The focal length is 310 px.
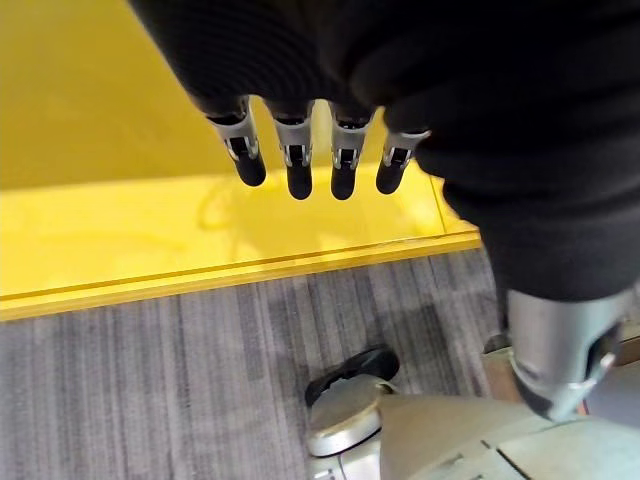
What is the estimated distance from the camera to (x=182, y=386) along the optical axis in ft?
1.81

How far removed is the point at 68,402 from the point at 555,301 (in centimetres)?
70.7

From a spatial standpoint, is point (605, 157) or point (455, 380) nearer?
point (605, 157)

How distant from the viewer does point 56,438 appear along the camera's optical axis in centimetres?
50.8

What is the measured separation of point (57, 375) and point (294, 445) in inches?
16.87

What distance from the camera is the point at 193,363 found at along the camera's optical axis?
0.56 meters

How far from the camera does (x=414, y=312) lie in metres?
0.62

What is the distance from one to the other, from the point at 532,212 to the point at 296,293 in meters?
0.56

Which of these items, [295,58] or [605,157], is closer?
[605,157]

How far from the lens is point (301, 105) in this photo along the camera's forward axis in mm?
98

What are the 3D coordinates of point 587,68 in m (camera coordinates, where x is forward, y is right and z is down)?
(0.045, 0.038, -0.027)

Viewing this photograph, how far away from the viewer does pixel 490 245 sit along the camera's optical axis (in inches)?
3.12

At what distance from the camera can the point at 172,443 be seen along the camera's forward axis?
528 millimetres

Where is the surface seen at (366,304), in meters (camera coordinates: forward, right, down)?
(0.619, 0.080, 0.093)

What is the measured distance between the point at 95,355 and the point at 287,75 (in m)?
0.66

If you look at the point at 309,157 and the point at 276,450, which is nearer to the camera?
the point at 309,157

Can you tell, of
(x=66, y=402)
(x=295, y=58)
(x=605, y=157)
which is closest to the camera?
(x=605, y=157)

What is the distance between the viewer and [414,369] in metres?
0.60

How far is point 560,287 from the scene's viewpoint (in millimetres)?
73

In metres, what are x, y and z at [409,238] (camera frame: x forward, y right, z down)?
(0.432, 0.115, -0.027)

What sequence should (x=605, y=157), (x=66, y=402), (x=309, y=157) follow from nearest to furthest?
(x=605, y=157), (x=309, y=157), (x=66, y=402)

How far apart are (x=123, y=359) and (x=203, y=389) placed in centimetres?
15.2

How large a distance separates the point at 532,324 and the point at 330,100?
8.4 cm
